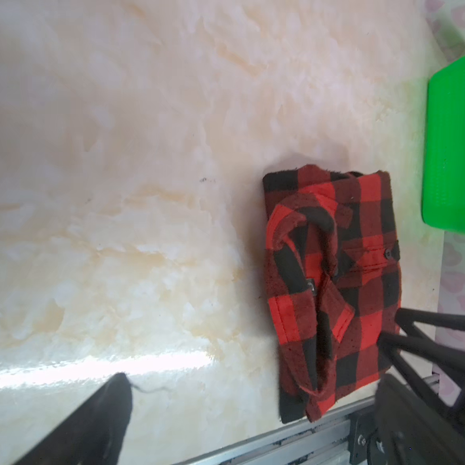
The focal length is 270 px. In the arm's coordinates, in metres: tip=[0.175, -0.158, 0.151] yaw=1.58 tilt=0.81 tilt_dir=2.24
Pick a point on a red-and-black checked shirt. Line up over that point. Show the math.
Red-and-black checked shirt: at (333, 271)
Spot straight below the gripper: (129, 307)
Gap right in the image: about 0.180 m
Gap up in the image: about 0.017 m
Image right, in the arm's axes = (cos(yaw), sin(yaw)) = (cos(1.58), sin(1.58)) = (-0.009, 1.000)
Image up, in the arm's axes = (-sin(yaw), cos(yaw)) = (-1.000, -0.009)
Move = gap right * image right + gap up * image up = 0.180 * (-0.009, 1.000) + 0.017 * (-1.000, -0.009) = (-0.019, 0.180) m
Target = tip + move = (0.175, -0.158) + (-0.019, 0.180) = (0.156, 0.022) m
Length of the move = sqrt((-0.019)^2 + 0.180^2) = 0.181 m
Lined up to begin with (within 0.02 m)? 0.181 >= 0.02, so no
